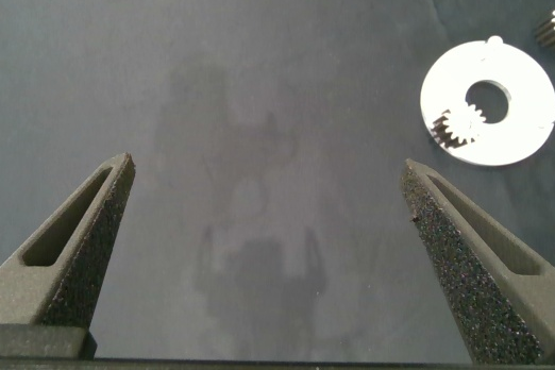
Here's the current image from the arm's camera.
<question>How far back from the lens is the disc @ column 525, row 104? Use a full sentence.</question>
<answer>From where the picture was taken, the disc @ column 525, row 104 is about 37 cm away.</answer>
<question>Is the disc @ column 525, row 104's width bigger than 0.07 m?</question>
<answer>yes</answer>
